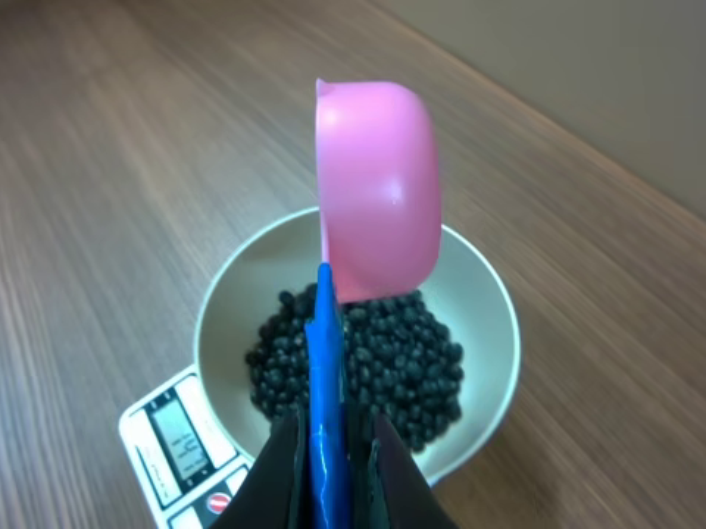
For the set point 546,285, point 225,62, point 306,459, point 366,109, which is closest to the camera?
point 306,459

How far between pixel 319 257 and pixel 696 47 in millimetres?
318

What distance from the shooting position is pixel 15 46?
24.27 inches

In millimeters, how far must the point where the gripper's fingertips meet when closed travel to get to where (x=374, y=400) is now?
182

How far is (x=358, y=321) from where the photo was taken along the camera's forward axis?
298 mm

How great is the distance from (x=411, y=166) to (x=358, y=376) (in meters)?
0.180

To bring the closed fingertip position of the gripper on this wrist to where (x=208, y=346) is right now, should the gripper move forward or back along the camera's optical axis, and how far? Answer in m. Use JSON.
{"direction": "forward", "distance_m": 0.161}

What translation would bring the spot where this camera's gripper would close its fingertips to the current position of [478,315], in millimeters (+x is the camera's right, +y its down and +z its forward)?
(76, -5, 184)

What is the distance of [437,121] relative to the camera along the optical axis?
19.45 inches

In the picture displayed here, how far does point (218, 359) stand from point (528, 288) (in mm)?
243

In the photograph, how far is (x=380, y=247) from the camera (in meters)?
0.121

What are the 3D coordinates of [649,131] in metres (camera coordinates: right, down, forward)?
(0.255, -0.115, 0.415)

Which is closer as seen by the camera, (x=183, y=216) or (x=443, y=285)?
(x=443, y=285)

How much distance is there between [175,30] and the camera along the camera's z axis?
621mm

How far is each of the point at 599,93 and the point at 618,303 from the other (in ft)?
0.656

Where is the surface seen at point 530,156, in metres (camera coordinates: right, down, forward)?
(0.169, -0.103, 0.460)

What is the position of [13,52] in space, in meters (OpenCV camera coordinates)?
(-0.448, -0.281, 0.609)

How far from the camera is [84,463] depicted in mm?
311

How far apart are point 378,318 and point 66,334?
0.823 feet

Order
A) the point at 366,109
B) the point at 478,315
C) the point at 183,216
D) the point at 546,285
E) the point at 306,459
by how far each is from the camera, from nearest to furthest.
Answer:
the point at 306,459 < the point at 366,109 < the point at 478,315 < the point at 546,285 < the point at 183,216

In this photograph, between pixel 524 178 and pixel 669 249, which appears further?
pixel 524 178

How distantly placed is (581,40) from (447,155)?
15.0 centimetres

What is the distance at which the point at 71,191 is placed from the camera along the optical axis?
45.7 centimetres

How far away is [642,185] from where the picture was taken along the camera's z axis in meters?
0.432

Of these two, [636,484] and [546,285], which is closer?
[636,484]

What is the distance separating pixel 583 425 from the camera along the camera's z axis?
316 mm

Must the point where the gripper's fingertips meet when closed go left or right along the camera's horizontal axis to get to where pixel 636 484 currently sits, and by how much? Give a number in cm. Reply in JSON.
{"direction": "right", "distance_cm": 17.6}
